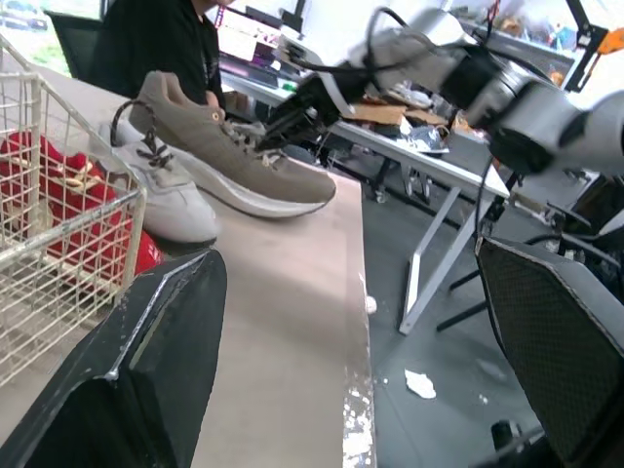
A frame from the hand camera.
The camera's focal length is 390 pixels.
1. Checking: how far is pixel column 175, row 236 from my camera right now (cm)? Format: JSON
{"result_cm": 34.1}
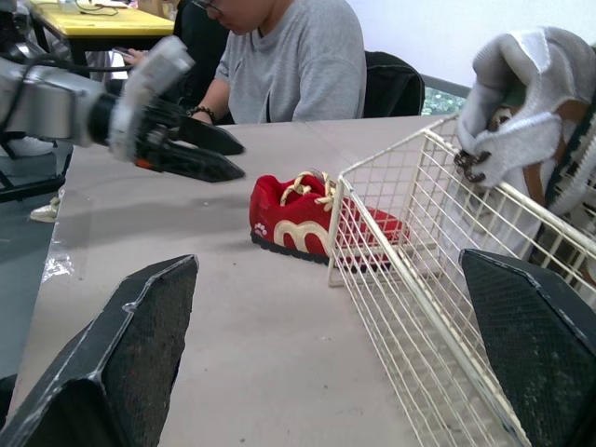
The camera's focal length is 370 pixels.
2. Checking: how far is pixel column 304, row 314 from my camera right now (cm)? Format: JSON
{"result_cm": 28.8}
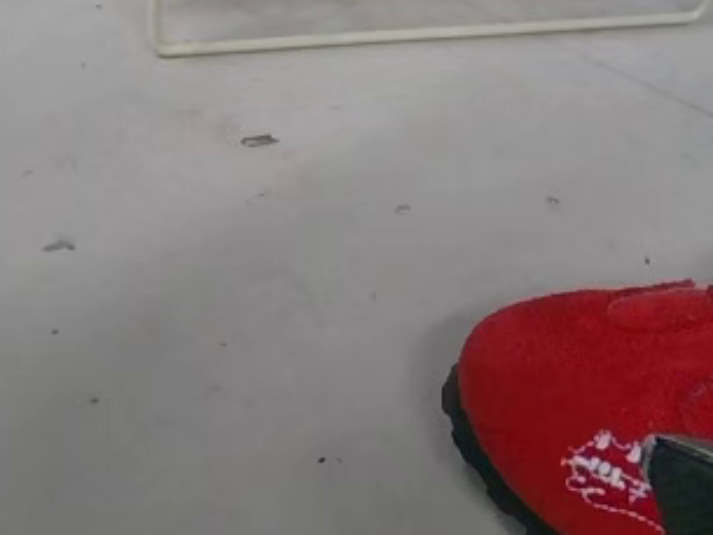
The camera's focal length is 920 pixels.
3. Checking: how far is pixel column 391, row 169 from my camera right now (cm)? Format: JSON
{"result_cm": 27.4}
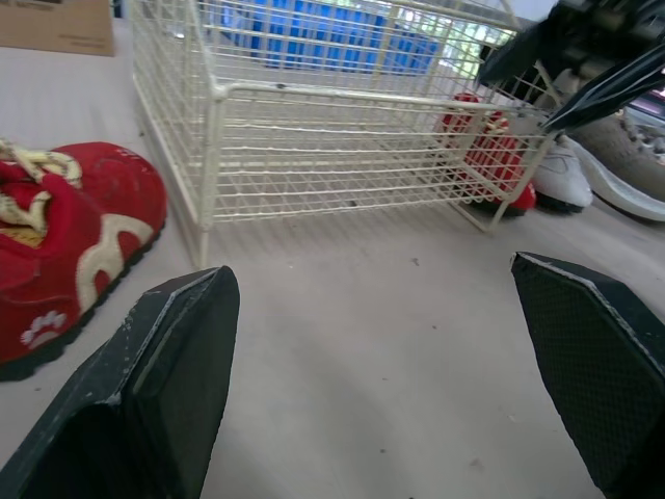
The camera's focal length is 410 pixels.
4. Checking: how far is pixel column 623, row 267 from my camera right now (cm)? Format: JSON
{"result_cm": 35.5}
